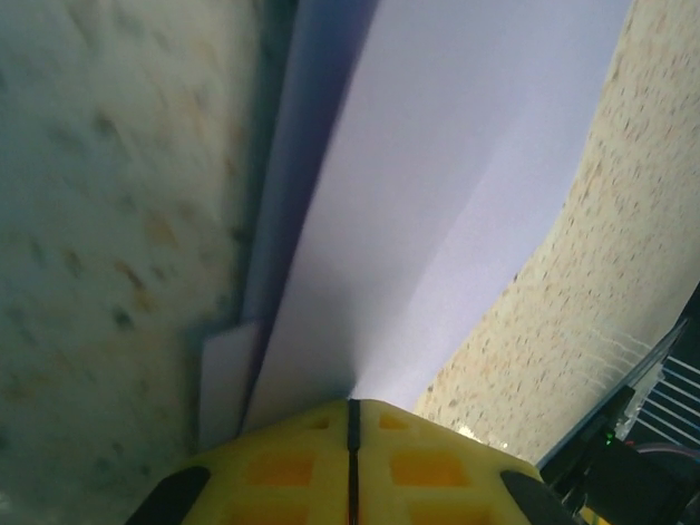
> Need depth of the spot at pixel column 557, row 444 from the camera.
31.2 centimetres
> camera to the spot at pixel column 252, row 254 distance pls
6.1 centimetres
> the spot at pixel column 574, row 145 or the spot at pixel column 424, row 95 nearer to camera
the spot at pixel column 424, row 95
